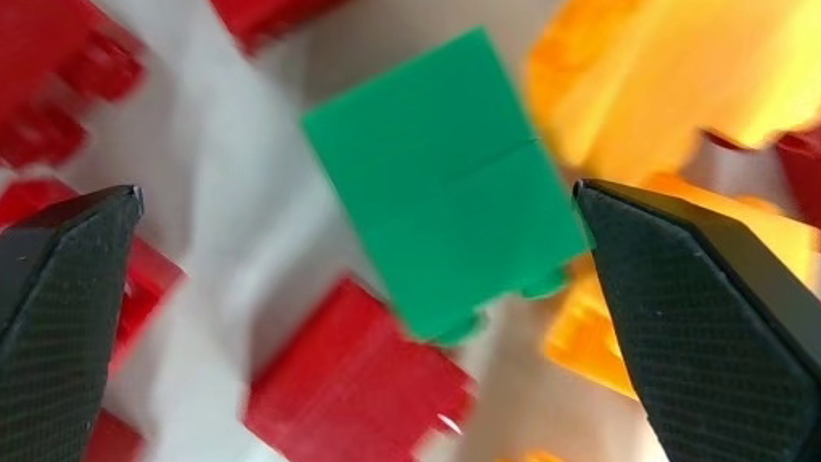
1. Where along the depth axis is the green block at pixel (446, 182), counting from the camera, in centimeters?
9.1 centimeters
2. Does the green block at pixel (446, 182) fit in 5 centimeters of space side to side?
yes
